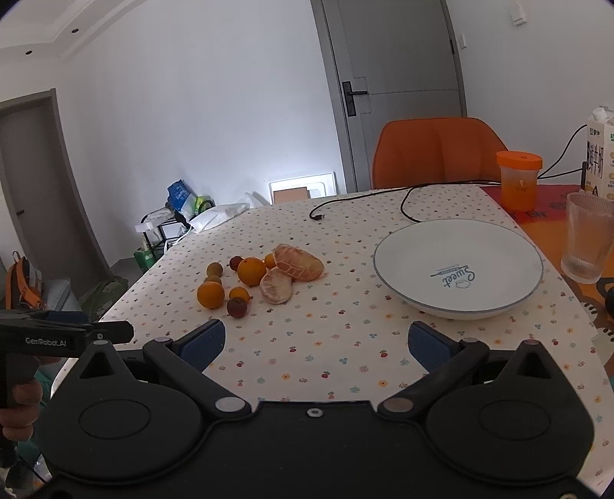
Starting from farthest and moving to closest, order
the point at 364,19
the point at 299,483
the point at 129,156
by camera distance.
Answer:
the point at 129,156, the point at 364,19, the point at 299,483

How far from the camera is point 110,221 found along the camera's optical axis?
224.6cm

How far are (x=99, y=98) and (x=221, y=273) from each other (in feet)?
8.285

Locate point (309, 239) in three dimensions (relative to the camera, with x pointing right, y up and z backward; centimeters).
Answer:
(-1.1, 2.5, -50.3)

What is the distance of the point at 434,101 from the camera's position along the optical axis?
1544 mm

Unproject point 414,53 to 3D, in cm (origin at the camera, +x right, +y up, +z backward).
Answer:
(62.3, 126.4, -141.1)

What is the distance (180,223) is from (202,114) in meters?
0.849

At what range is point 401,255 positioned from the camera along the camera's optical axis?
1.173 ft

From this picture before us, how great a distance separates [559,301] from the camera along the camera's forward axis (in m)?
0.233

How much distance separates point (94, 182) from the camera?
2.055 m

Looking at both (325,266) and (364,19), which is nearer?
(325,266)

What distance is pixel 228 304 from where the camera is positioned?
0.336m

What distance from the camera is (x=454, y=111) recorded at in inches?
60.98

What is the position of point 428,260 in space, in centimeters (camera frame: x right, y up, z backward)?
(14.9, -0.8, -35.7)

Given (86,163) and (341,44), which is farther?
(86,163)

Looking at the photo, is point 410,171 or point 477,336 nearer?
point 477,336

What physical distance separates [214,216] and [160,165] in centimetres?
174.0

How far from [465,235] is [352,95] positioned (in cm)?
157.7

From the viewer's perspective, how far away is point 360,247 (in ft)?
1.443

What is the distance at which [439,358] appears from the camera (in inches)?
3.77

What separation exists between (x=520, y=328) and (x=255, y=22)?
2.088 metres

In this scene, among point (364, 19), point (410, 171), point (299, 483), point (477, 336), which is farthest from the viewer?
point (364, 19)

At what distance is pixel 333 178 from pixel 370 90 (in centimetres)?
64.9
